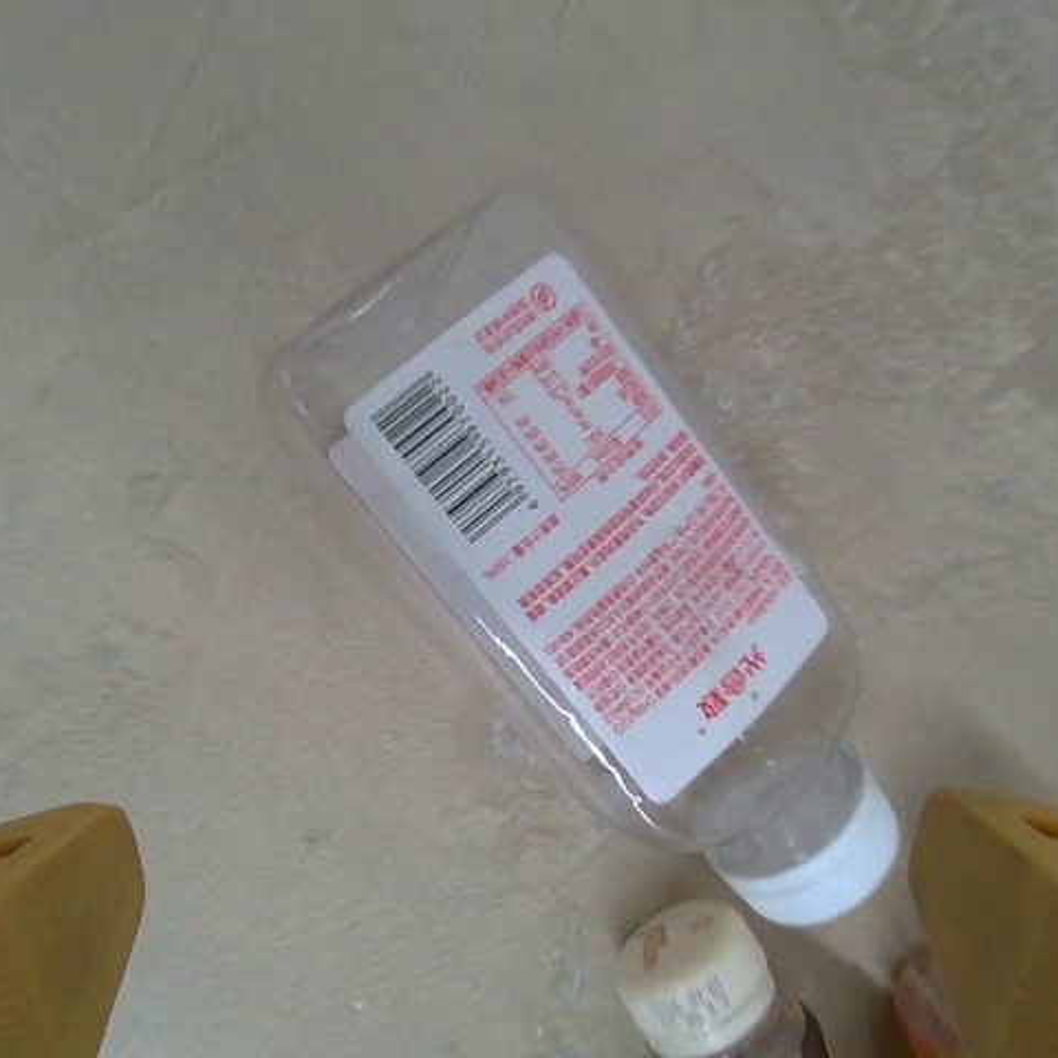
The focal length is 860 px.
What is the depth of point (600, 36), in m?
0.21
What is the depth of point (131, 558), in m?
0.17
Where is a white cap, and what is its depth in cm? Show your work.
Location: (693, 970)
Edge pixels: (632, 1017), (757, 942)
Span in the image = √((757 - 632)² + (1017 - 942)²) = 146 px
Real span ≈ 3.1 cm
Depth = focal length × real span / span in the image = 860 × 3.1 / 146 = 18.3 cm
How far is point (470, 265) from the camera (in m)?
0.16
